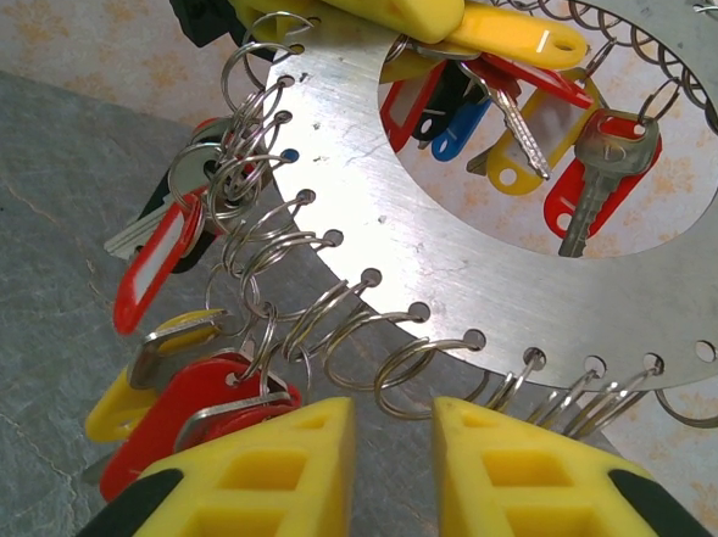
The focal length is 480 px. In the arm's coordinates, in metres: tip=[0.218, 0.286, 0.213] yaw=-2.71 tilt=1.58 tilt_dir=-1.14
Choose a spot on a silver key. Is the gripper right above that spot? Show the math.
Silver key: at (611, 158)
Spot straight below the gripper: (396, 419)
Gap right in the image ≈ 0.039 m
Gap up in the image ≈ 0.072 m
Image right, in the arm's axes = (cos(yaw), sin(yaw)) = (cos(-2.71), sin(-2.71)) = (-0.908, -0.418)
Image up, in the arm's axes = (-sin(yaw), cos(yaw)) = (0.418, -0.908)
Move = gap right × image right + gap up × image up = 0.039 × (-0.908, -0.418) + 0.072 × (0.418, -0.908) = (-0.005, -0.082) m
New position = tip + move = (0.218, 0.286) + (-0.005, -0.082) = (0.213, 0.204) m
Length of the move = √((-0.005)² + (-0.082)²) = 0.082 m
Lined up (within 0.02 m)? 0.082 ≥ 0.02, so no
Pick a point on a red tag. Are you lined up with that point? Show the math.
Red tag: at (402, 110)
Spot straight below the gripper: (396, 419)
Gap right in the image ≈ -0.021 m
Gap up in the image ≈ 0.092 m
Image right, in the arm's axes = (cos(yaw), sin(yaw)) = (cos(-2.71), sin(-2.71)) = (-0.908, -0.418)
Image up, in the arm's axes = (-sin(yaw), cos(yaw)) = (0.418, -0.908)
Move = gap right × image right + gap up × image up = -0.021 × (-0.908, -0.418) + 0.092 × (0.418, -0.908) = (0.058, -0.075) m
New position = tip + move = (0.218, 0.286) + (0.058, -0.075) = (0.276, 0.211) m
Length of the move = √(0.058² + (-0.075)²) = 0.095 m
Lined up (within 0.02 m)? 0.095 ≥ 0.02, so no
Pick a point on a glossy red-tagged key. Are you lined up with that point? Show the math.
Glossy red-tagged key: at (562, 199)
Spot straight below the gripper: (396, 419)
Gap right in the image ≈ 0.042 m
Gap up in the image ≈ 0.085 m
Image right, in the arm's axes = (cos(yaw), sin(yaw)) = (cos(-2.71), sin(-2.71)) = (-0.908, -0.418)
Image up, in the arm's axes = (-sin(yaw), cos(yaw)) = (0.418, -0.908)
Move = gap right × image right + gap up × image up = 0.042 × (-0.908, -0.418) + 0.085 × (0.418, -0.908) = (-0.003, -0.095) m
New position = tip + move = (0.218, 0.286) + (-0.003, -0.095) = (0.215, 0.191) m
Length of the move = √((-0.003)² + (-0.095)²) = 0.095 m
Lined up (within 0.02 m)? 0.095 ≥ 0.02, so no
